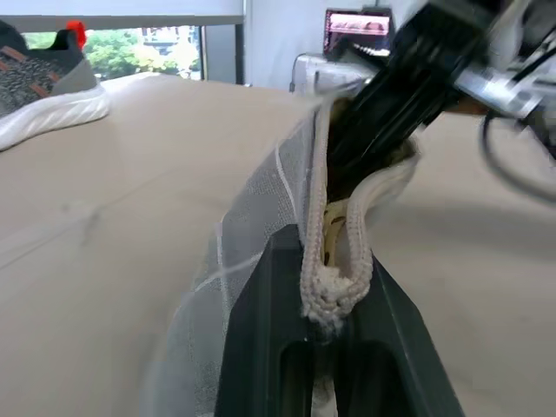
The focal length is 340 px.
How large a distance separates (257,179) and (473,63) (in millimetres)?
109

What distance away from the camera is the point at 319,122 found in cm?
12.0

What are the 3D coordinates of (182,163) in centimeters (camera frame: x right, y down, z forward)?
(-10.3, -5.3, 38.1)

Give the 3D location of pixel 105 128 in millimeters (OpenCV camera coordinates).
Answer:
(-246, -120, 492)

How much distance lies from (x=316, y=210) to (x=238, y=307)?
1.13 inches

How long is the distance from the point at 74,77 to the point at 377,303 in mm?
537

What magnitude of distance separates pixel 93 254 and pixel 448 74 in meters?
0.24

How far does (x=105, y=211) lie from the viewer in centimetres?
28.5

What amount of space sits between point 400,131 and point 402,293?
10.3 cm

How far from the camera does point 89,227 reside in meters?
0.27

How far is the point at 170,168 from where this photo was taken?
0.37 m

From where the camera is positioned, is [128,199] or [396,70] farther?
[128,199]

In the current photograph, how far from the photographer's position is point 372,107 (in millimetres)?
151

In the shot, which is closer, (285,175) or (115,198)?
(285,175)

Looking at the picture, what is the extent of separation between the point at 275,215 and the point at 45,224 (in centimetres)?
23.2

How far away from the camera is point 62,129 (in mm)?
473

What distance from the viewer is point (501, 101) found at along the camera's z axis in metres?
0.16

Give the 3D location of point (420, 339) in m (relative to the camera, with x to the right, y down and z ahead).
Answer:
(0.025, 0.022, 0.058)

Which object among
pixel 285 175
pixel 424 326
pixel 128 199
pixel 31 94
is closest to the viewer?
pixel 424 326

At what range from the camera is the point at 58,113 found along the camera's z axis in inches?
17.49

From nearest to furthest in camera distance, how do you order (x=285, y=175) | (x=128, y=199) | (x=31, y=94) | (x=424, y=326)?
(x=424, y=326) < (x=285, y=175) < (x=128, y=199) < (x=31, y=94)

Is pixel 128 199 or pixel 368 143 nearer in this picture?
pixel 368 143

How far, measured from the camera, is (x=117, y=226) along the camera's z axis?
0.27 m
